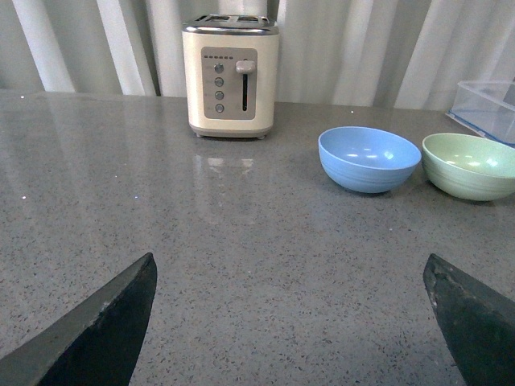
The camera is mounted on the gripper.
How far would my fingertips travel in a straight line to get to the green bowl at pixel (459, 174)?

approx. 15.0 inches

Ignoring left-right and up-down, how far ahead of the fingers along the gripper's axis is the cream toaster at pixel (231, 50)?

approx. 17.4 inches

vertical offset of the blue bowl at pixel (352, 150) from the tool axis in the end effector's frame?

4.5 inches down

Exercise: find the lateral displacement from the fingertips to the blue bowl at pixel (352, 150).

5.4 inches to the right

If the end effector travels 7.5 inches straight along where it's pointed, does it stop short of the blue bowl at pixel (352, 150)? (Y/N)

Y

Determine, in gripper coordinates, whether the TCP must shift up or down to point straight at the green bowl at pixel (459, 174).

down

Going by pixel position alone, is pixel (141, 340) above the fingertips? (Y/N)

N

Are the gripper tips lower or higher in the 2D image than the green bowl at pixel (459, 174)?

lower

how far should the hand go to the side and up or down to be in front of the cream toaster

1.8 inches to the left; 0.9 inches up

